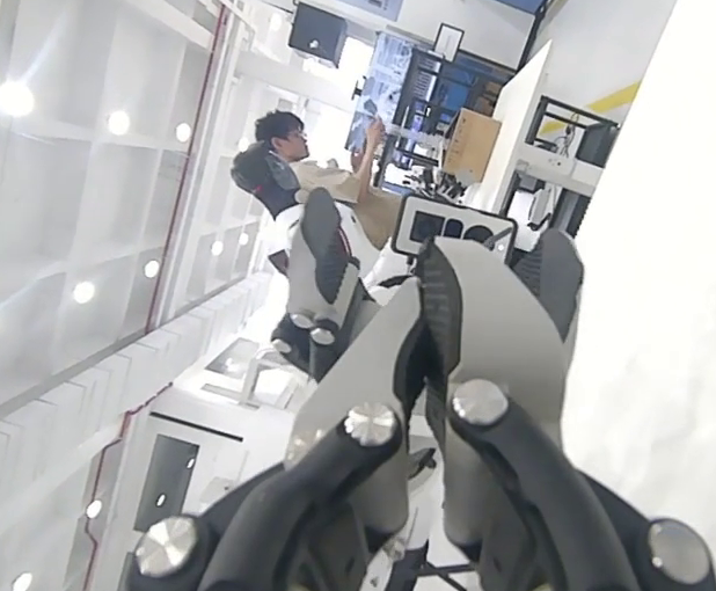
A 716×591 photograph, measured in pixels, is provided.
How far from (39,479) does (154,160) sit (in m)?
2.678

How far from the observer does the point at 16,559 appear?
15.681 ft

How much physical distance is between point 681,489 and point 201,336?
5.759 metres

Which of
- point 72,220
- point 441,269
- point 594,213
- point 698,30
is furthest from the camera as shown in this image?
point 72,220

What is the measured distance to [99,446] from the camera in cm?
496.5

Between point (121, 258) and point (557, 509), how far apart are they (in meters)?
5.387

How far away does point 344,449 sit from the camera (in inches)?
3.26

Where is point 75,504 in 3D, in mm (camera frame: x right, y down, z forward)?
(-2346, 1805, 5202)

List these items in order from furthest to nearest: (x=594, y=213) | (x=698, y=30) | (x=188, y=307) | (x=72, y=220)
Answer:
(x=188, y=307)
(x=72, y=220)
(x=594, y=213)
(x=698, y=30)

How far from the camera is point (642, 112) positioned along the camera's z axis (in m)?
0.447

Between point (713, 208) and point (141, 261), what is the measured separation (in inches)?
214.98

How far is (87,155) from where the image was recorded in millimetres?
4348

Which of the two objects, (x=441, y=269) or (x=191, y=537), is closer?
(x=191, y=537)

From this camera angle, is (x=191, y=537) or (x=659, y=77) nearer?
(x=191, y=537)

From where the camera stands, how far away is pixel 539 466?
72mm

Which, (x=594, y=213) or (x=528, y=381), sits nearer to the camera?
(x=528, y=381)

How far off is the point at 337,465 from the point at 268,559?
15 millimetres

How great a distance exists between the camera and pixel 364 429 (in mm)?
84

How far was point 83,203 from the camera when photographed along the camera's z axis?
447.0 cm

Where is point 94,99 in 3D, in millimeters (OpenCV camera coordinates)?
(-1839, -1441, 4194)

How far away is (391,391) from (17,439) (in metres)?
4.925

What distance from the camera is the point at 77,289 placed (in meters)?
4.729

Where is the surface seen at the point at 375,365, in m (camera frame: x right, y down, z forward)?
(0.005, 0.013, 0.103)
